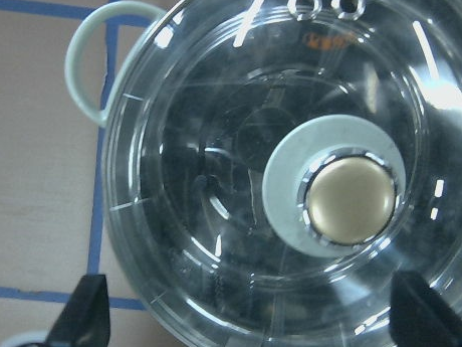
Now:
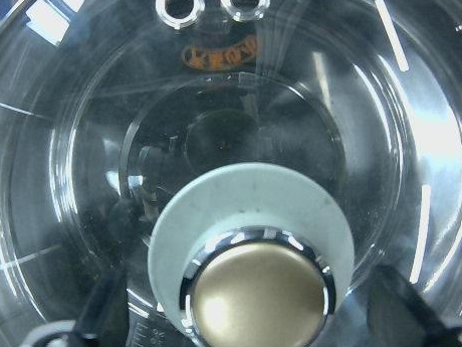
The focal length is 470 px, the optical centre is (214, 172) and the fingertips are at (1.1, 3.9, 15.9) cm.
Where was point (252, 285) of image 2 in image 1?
[347, 185]
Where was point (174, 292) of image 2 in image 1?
[284, 201]
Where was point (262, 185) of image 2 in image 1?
[350, 129]
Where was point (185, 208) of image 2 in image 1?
[295, 142]
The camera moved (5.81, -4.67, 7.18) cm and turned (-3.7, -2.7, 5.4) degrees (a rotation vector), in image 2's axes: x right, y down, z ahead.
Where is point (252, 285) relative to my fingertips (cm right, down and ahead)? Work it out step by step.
Match in image 1: (347, 185)
Lens distortion: small
Corrected for the turn = (347, 185) rotated by (3.7, 2.7, -5.4) degrees = (371, 141)
Disparity in y = 141 - 285 = -144 px
Pixels from centre = 141 - 172 = -31 px
Depth = (focal length · move down - pixels from centre · move ahead) / disparity = (470 · (-4.67) - (-31) · 7.18) / (-144) = (-2194.9 - (-222.58)) / (-144) = -1972.32 / (-144) = 13.7 cm
Right of the camera = (x - centre x) · depth / focal length = (252 - 214) · 13.7 / 470 = 1.1 cm
Down from the camera = (y - centre y) · depth / focal length = (285 - 172) · 13.7 / 470 = 3.3 cm
From the fingertips = (right, down, depth) - fingertips = (1.1, 3.3, 13.7) - (1.1, 3.9, 15.9) = (0.0, -0.6, -2.2) cm
Between the fingers? maybe
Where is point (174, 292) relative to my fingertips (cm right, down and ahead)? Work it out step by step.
Match in image 1: (284, 201)
Lens distortion: small
Corrected for the turn = (284, 201) rotated by (3.7, 2.7, -5.4) degrees = (308, 163)
Disparity in x = 308 - 174 = 134 px
Pixels from centre = 308 - 214 = 94 px
Depth = (focal length · move right - pixels from centre · move ahead) / disparity = (470 · 5.81 - 94 · 7.18) / 134 = (2730.7 - 674.92) / 134 = 2055.78 / 134 = 15.3 cm
Right of the camera = (x - centre x) · depth / focal length = (174 - 214) · 15.3 / 470 = -1.3 cm
Down from the camera = (y - centre y) · depth / focal length = (292 - 172) · 15.3 / 470 = 3.9 cm
From the fingertips = (right, down, depth) - fingertips = (-1.3, 3.9, 15.3) - (1.1, 3.9, 15.9) = (-2.4, 0.0, -0.6) cm
Between the fingers? maybe
